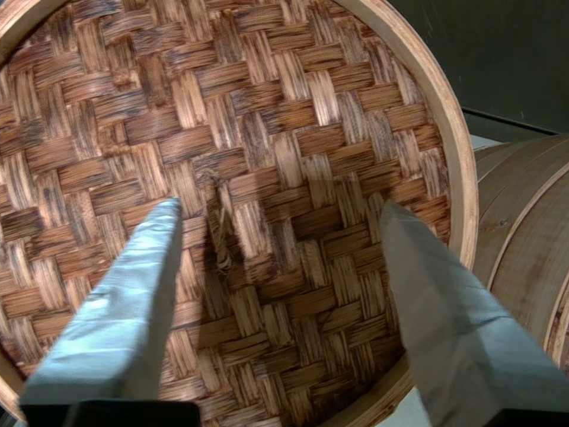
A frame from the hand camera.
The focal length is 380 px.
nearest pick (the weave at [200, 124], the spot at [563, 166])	The weave at [200, 124].
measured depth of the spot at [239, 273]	18.1 centimeters.
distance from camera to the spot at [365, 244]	19.3 centimeters.
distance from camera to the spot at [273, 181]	18.1 centimeters.
